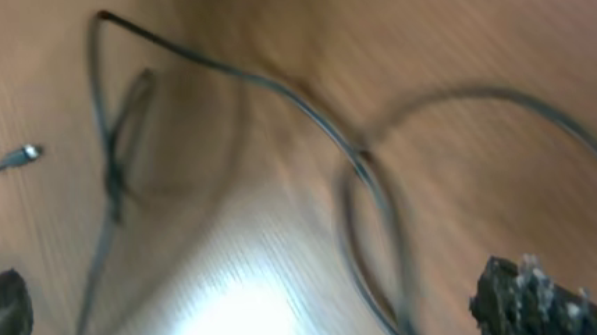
Looking through the camera, pixel (311, 262) is about 25.5 cm away.
The camera sees pixel (124, 135) at a depth of 30.4 cm.
Of the pair pixel (166, 255) and pixel (511, 246), the one farther out is pixel (166, 255).
Judging by eye, pixel (326, 217) is 25.6 cm from the camera.
In camera coordinates, pixel (263, 167) has a depth of 27.0 cm.
From the lens, pixel (376, 185) is about 25.0 cm away.
